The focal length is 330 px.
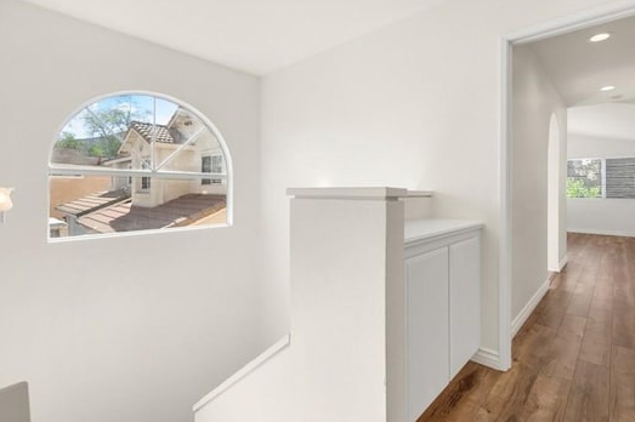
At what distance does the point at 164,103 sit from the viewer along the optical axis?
134 inches

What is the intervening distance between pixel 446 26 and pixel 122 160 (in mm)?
3089

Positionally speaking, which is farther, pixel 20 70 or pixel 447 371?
pixel 20 70

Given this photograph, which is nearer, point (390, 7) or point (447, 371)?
point (447, 371)

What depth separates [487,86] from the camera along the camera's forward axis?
6.51ft

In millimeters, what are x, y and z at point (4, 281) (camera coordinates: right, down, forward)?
(-2252, 505, 2590)

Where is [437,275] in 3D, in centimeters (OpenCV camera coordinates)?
(57, 30, 150)

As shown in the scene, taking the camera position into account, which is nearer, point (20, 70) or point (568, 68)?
point (20, 70)

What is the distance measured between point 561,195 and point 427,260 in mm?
4055

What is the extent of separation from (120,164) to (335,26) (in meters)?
2.38

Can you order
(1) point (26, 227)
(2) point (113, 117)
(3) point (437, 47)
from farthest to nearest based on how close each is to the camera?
(2) point (113, 117), (1) point (26, 227), (3) point (437, 47)

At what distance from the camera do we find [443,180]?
7.37ft

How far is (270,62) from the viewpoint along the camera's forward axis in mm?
3520

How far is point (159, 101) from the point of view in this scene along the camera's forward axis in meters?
3.37

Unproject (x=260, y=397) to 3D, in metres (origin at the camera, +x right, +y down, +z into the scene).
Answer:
(-0.22, 0.73, 1.35)

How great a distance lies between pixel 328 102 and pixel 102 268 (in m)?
2.53

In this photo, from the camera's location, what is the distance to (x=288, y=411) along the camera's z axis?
124cm

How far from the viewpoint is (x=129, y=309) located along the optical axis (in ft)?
10.5

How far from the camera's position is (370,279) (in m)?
0.97

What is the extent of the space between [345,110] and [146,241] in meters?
2.27

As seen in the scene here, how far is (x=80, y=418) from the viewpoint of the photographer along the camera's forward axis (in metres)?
2.98

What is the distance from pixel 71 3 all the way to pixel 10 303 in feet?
7.45

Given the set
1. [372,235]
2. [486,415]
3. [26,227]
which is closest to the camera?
[372,235]
